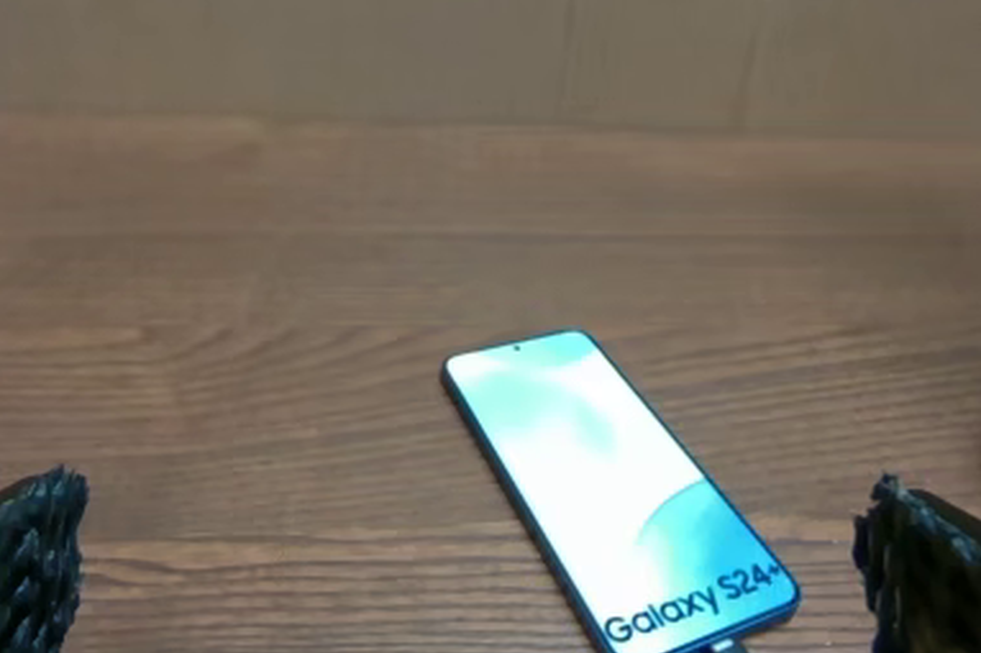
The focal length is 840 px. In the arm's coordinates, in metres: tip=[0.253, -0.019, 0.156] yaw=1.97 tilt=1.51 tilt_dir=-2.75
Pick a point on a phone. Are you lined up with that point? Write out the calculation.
Phone: at (674, 582)
Spot straight below the gripper: below the image
Gap right in the image ≈ 0.082 m
Gap up in the image ≈ 0.119 m
Image right, in the arm's axes = (cos(yaw), sin(yaw)) = (cos(1.97), sin(1.97)) = (-0.389, 0.921)
Image up, in the arm's axes = (-sin(yaw), cos(yaw)) = (-0.921, -0.389)
Move = gap right × image right + gap up × image up = 0.082 × (-0.389, 0.921) + 0.119 × (-0.921, -0.389) = (-0.141, 0.029) m
New position = tip + move = (0.253, -0.019) + (-0.141, 0.029) = (0.112, 0.010) m
Distance to move = √((-0.141)² + 0.029²) = 0.144 m
Lined up (within 0.02 m)? 0.144 ≥ 0.02, so no
